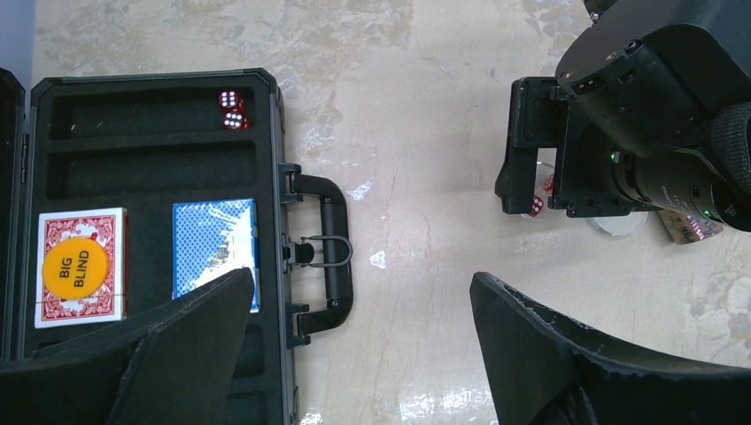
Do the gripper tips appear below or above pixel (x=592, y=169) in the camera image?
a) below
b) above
a) below
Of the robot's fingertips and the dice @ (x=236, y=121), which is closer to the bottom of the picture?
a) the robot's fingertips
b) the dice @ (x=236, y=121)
a) the robot's fingertips
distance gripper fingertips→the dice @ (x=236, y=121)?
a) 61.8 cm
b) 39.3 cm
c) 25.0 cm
c) 25.0 cm
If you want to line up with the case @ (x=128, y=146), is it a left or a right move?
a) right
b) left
b) left
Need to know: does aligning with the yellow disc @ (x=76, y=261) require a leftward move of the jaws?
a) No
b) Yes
b) Yes
